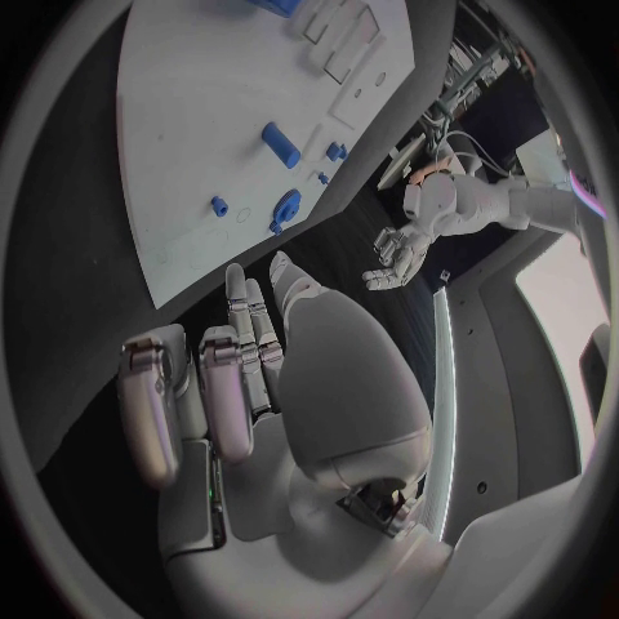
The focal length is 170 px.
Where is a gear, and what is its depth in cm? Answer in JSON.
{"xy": [286, 205], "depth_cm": 27.4}
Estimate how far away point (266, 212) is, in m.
0.259
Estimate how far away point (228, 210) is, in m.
0.179
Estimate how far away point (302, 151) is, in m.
0.204
